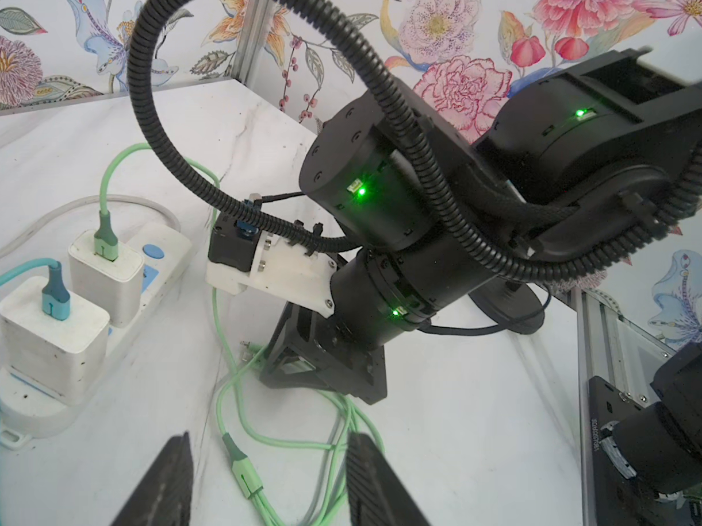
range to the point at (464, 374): 457 mm
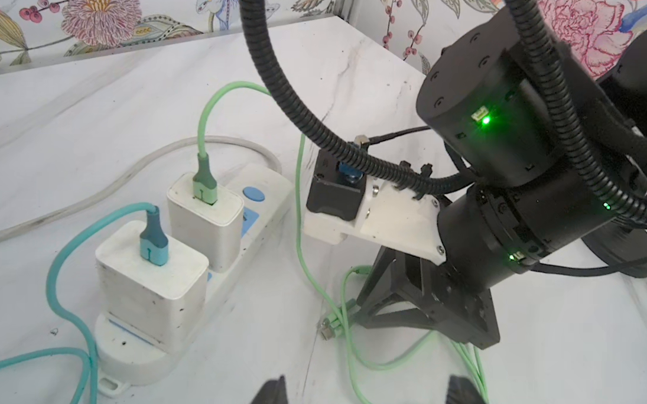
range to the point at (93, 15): 499 mm
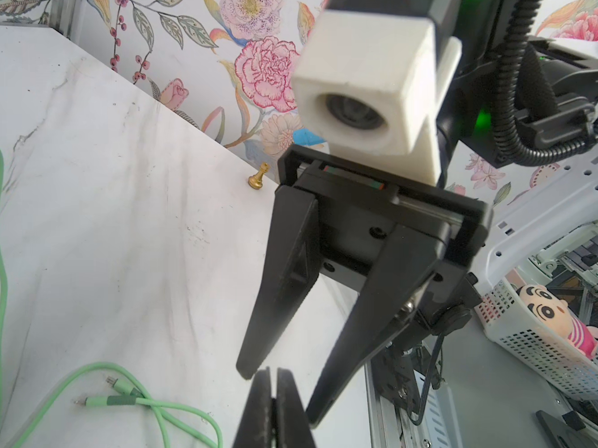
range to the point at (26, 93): 371 mm
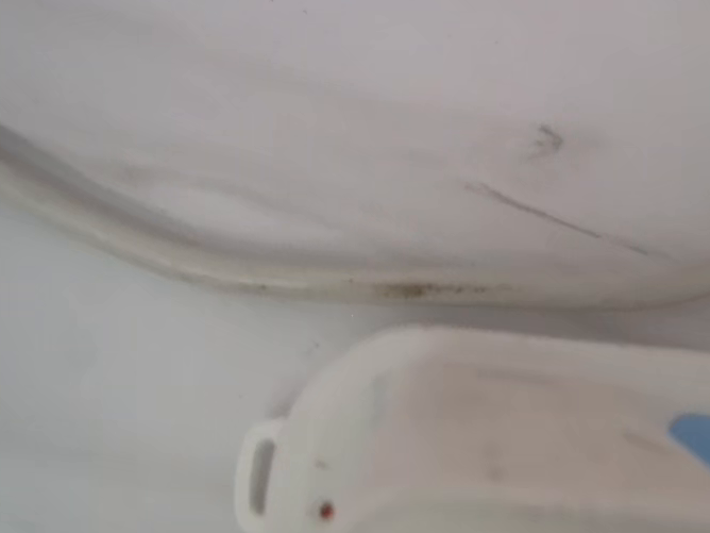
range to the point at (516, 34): 147 mm
